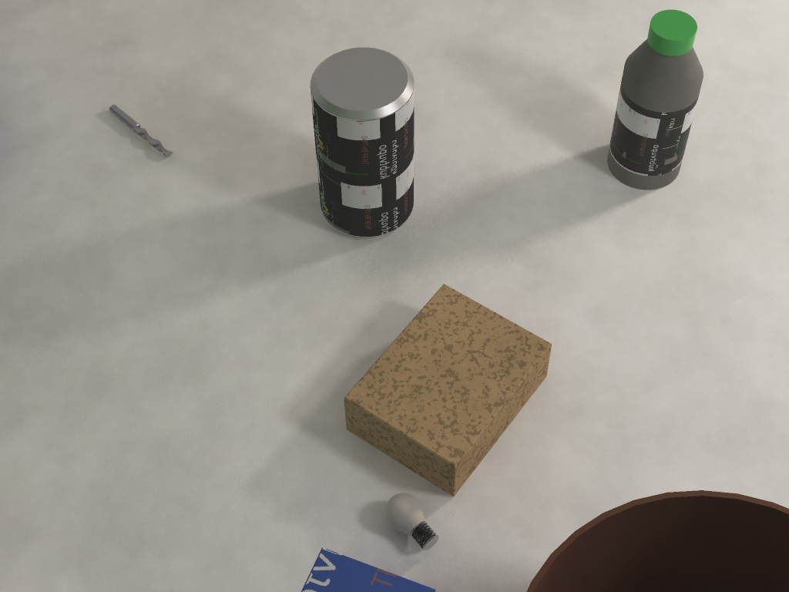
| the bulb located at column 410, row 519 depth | 715 mm |
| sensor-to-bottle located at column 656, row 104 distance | 823 mm |
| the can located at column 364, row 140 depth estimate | 784 mm |
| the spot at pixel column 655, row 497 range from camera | 615 mm |
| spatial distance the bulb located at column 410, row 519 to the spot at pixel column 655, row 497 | 159 mm |
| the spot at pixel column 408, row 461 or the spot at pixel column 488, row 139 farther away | The spot at pixel column 488, row 139 |
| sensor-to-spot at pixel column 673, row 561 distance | 671 mm |
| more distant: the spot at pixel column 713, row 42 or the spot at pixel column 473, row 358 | The spot at pixel column 713, row 42 |
